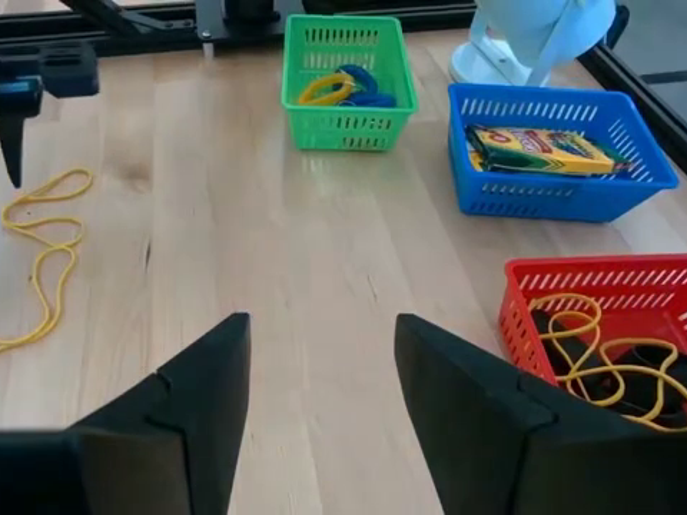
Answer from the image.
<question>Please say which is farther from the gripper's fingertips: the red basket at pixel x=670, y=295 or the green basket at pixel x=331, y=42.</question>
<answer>green basket</answer>
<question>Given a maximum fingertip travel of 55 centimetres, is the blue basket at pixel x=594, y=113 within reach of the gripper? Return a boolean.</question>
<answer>True</answer>
